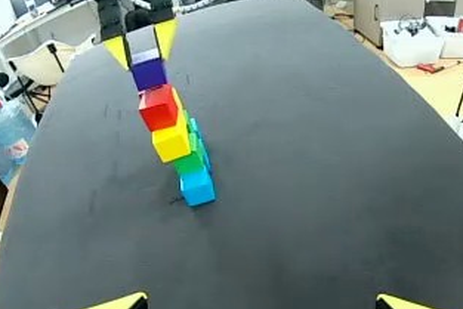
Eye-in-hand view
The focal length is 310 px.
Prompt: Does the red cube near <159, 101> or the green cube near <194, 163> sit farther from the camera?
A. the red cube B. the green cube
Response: B

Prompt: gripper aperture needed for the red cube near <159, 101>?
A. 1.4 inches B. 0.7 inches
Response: A

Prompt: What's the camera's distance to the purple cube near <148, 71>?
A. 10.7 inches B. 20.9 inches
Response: A

